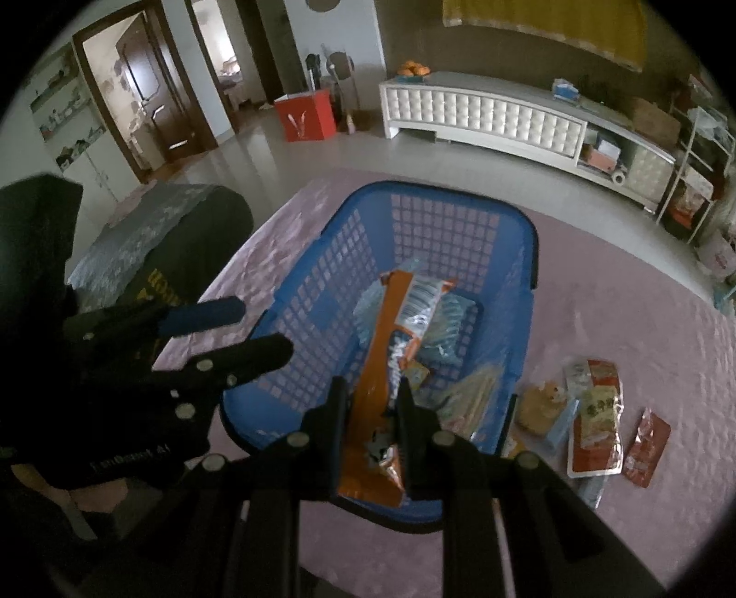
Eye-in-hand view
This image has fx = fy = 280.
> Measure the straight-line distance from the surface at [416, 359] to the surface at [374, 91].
It comes to 190.2 centimetres.
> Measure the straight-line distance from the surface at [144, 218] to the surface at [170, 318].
It comes to 80.4 centimetres.
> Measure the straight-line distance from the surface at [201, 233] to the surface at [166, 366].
It comes to 38.5 centimetres.
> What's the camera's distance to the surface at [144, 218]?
Maybe 61.4 centimetres.
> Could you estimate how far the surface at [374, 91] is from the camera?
Close to 143.5 centimetres.
